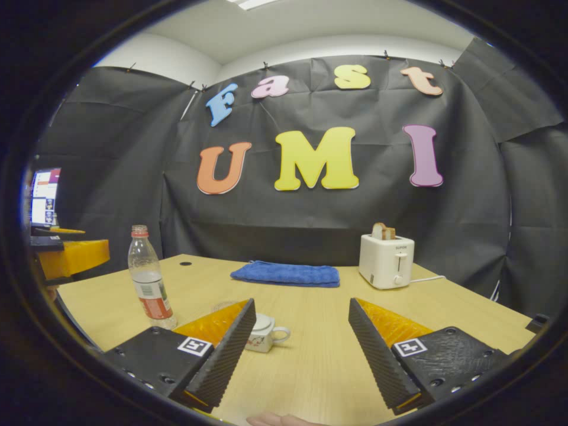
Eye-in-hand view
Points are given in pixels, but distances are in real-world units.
how far apart pixel (289, 329) and pixel (329, 87)
=> The real-world distance between pixel (289, 329) and pixel (329, 87) is approximately 1143 mm.
how far apart pixel (422, 131) and pixel (252, 79)
=> The real-world distance between pixel (422, 131) and pixel (252, 79) is approximately 1102 mm.
how far apart pixel (285, 262) and pixel (154, 202)
=> The real-world distance between pixel (285, 262) and pixel (154, 202) is approximately 904 mm.
How much farther into the scene does pixel (252, 79) lie than pixel (422, 131)?
=> Pixel (252, 79) is more remote from the camera than pixel (422, 131) by 409 mm.
Pixel (154, 202) further away than pixel (285, 262)?
=> yes
